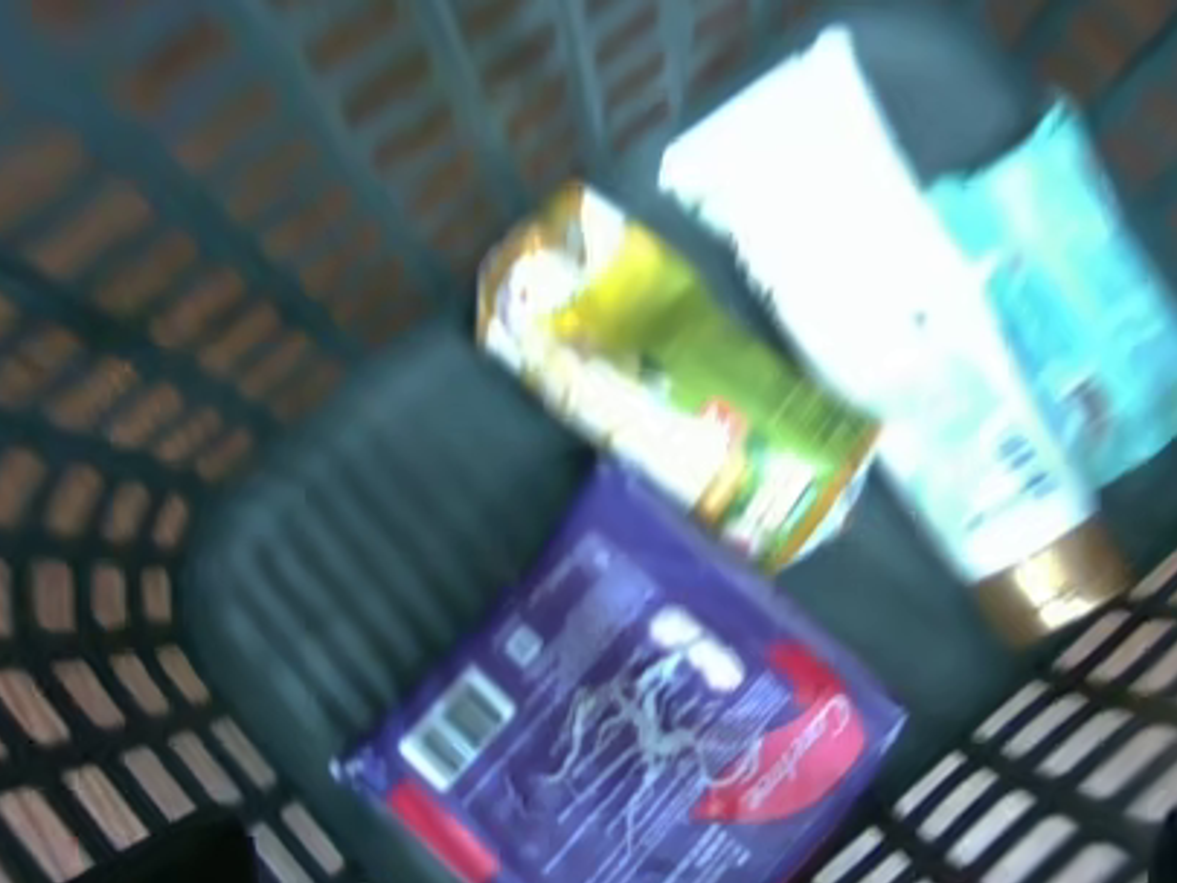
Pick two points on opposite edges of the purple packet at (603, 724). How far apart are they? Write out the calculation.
True span ≈ 11.4 cm
Edge pixels: (488, 623), (782, 882)
Span in the image = √((782 − 488)² + (882 − 623)²) = 392 px
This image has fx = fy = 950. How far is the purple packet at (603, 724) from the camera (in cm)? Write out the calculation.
Depth = focal length × true span ÷ span in the image = 950 × 11.4 ÷ 392 = 27.6 cm
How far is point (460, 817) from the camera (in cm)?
27.0
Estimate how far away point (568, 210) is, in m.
0.30
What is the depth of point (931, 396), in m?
0.30
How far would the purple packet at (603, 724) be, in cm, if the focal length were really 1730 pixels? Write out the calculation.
Depth = focal length × true span ÷ span in the image = 1730 × 11.4 ÷ 392 = 50.3 cm
